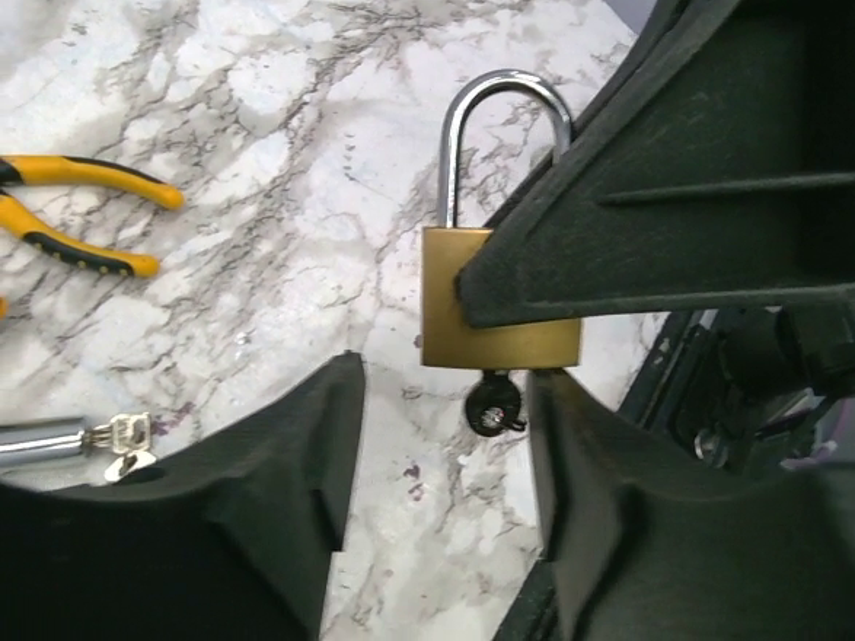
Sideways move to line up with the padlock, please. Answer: right 0.3 cm
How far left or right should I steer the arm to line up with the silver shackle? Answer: right 1.3 cm
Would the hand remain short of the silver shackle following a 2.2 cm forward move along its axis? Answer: yes
